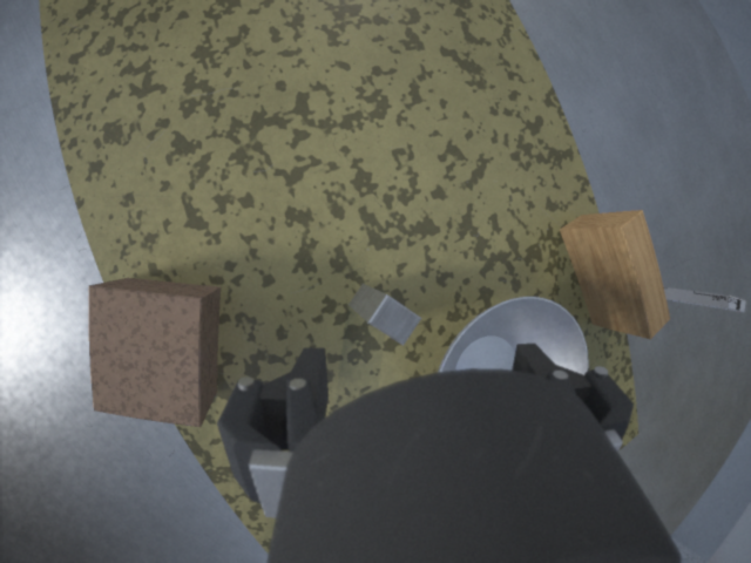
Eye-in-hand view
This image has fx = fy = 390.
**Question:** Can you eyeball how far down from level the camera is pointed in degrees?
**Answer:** 76 degrees

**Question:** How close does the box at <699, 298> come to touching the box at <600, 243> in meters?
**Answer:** 0.063 m

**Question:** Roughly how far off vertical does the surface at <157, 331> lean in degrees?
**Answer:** 90 degrees

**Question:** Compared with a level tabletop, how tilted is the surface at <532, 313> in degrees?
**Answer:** 55 degrees

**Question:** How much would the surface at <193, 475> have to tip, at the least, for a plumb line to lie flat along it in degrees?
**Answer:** 90 degrees

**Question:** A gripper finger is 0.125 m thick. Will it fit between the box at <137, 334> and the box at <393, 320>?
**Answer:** nope

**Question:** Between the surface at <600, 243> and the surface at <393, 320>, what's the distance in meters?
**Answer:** 0.147 m

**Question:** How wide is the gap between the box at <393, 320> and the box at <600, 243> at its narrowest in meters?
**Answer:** 0.131 m

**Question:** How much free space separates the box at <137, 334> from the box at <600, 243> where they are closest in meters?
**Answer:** 0.221 m

